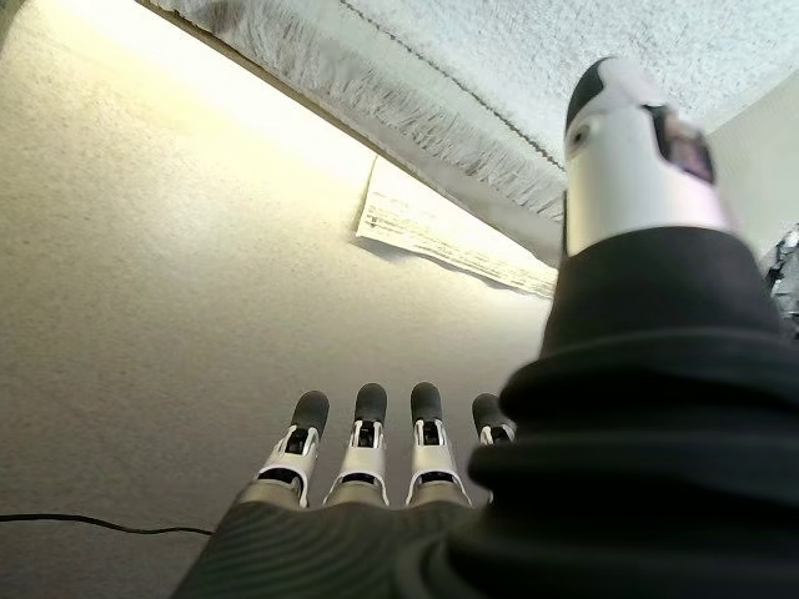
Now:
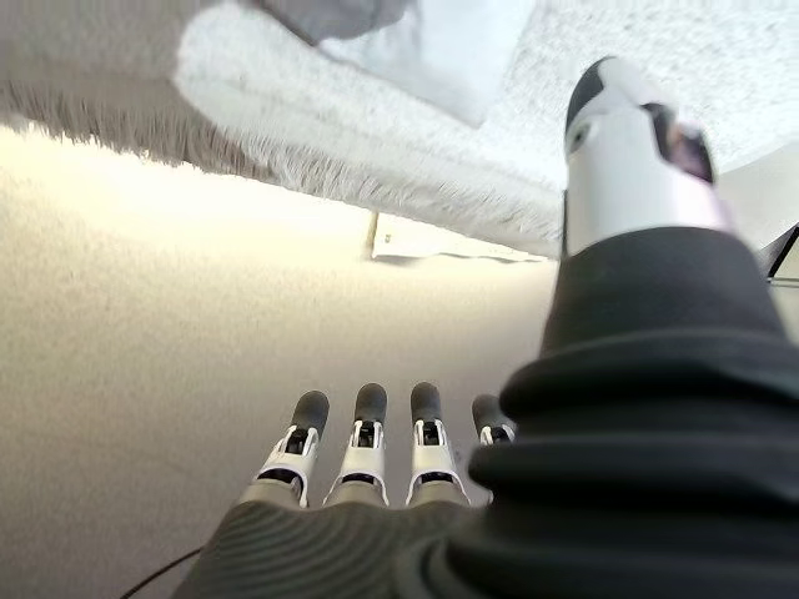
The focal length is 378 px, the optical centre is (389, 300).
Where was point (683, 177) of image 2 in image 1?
on the gripper
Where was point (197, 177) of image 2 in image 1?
[203, 116]
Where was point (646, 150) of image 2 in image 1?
on the gripper
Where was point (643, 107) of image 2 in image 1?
on the gripper
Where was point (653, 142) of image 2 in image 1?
on the gripper
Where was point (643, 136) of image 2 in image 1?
on the gripper
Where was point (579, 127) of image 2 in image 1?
on the gripper
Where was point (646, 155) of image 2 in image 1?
on the gripper
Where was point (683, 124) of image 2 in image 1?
on the gripper
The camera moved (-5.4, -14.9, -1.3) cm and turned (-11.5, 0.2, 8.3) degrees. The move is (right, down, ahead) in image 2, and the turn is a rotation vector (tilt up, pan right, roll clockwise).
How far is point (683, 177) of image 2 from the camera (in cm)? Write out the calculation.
In image 1: it moves with the camera, so can't triangulate
Depth ≈ 5.9 cm
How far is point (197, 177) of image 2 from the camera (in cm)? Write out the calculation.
In image 1: (203, 116)
Lens distortion: small
Without the rotation = (203, 116) rotated by (11.5, -0.2, -8.3) degrees = (145, 45)
Disparity in y = 45 - 177 = -132 px
Pixels from centre = 45 - 300 = -255 px
Depth = (focal length × move down - pixels from centre × move ahead) / disparity = (378 × (-14.9) - (-255) × (-1.3)) / (-132) = (-5632.2 - 331.5) / (-132) = -5963.7 / (-132) = 45.2 cm
